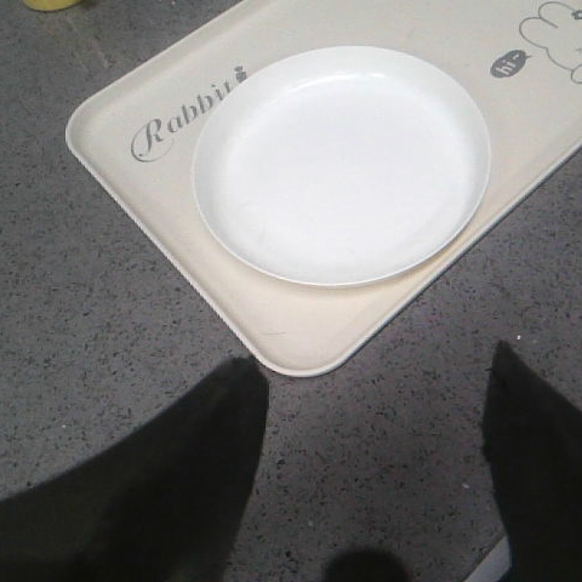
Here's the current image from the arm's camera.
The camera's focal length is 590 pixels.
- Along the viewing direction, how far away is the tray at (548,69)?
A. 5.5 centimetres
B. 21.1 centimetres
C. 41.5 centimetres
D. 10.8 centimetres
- C
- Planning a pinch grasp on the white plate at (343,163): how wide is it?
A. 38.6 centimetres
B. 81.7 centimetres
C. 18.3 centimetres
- C
